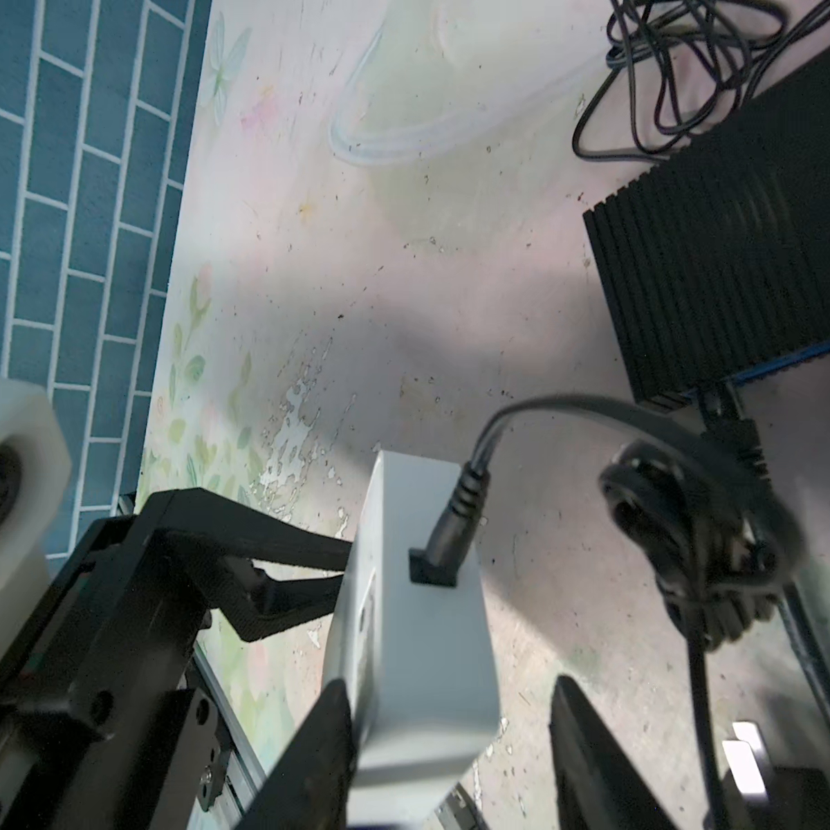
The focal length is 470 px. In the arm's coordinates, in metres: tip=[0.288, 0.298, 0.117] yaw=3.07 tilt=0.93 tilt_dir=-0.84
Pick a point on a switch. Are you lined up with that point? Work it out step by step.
Switch: at (417, 647)
Spot straight below the gripper: (440, 702)
Offset right in the picture ≈ 0.004 m
Offset up in the picture ≈ 0.013 m
Picture right, in the arm's axes = (cos(yaw), sin(yaw)) = (cos(3.07), sin(3.07)) = (-0.997, 0.072)
Picture up, in the arm's axes = (-sin(yaw), cos(yaw)) = (-0.072, -0.997)
Move = offset right × picture right + offset up × picture up = 0.004 × (-0.997, 0.072) + 0.013 × (-0.072, -0.997) = (-0.005, -0.013) m
Target = tip + move = (0.288, 0.298) + (-0.005, -0.013) = (0.283, 0.285) m
Length of the move = √((-0.005)² + (-0.013)²) = 0.014 m
Lined up (within 0.02 m)? 0.014 < 0.02, so yes
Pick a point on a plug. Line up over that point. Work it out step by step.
Plug: at (448, 524)
Spot straight below the gripper: (440, 702)
Offset right in the picture ≈ 0.007 m
Offset up in the picture ≈ 0.034 m
Picture right, in the arm's axes = (cos(yaw), sin(yaw)) = (cos(3.07), sin(3.07)) = (-0.997, 0.072)
Picture up, in the arm's axes = (-sin(yaw), cos(yaw)) = (-0.072, -0.997)
Move = offset right × picture right + offset up × picture up = 0.007 × (-0.997, 0.072) + 0.034 × (-0.072, -0.997) = (-0.009, -0.033) m
Target = tip + move = (0.288, 0.298) + (-0.009, -0.033) = (0.279, 0.265) m
Length of the move = √((-0.009)² + (-0.033)²) = 0.034 m
Lined up before the move (within 0.02 m)? 0.034 ≥ 0.02, so no
